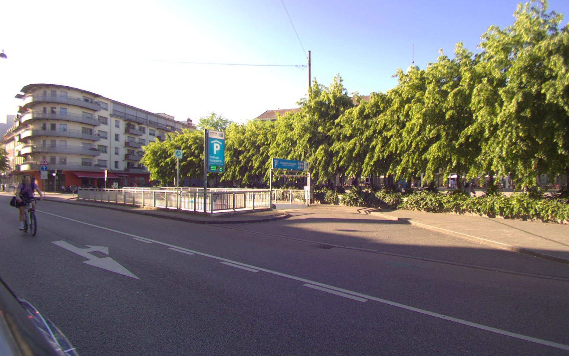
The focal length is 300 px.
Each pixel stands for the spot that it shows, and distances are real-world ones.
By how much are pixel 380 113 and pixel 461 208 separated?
6339 mm

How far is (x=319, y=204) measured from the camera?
68.5ft

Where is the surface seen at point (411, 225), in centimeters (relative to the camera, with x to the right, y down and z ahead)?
(491, 175, 1105)

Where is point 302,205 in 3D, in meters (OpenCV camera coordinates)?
(1.49, 1.81, 19.56)

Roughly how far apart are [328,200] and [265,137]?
9.62 meters

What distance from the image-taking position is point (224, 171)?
14.9 metres

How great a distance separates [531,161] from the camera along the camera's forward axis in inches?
423

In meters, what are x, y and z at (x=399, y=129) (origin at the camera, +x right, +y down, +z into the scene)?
(6.25, -2.40, 15.45)

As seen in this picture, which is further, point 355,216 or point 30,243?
point 355,216

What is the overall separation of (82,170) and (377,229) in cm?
5818

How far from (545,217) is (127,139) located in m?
70.7

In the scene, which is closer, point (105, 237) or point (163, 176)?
point (105, 237)

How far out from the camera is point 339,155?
17.6 m

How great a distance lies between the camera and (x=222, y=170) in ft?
48.5

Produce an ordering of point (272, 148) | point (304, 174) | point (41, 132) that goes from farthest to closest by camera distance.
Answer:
point (41, 132) > point (272, 148) > point (304, 174)

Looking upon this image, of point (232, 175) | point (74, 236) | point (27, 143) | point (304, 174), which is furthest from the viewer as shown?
point (27, 143)

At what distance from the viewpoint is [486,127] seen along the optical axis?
11.2 meters

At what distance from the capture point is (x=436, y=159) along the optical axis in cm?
1354

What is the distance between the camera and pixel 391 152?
15.1m

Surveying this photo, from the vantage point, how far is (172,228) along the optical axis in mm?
10516

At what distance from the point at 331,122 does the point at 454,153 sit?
8.16 m

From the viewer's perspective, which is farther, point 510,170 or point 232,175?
point 232,175

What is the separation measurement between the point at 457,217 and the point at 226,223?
31.1 ft
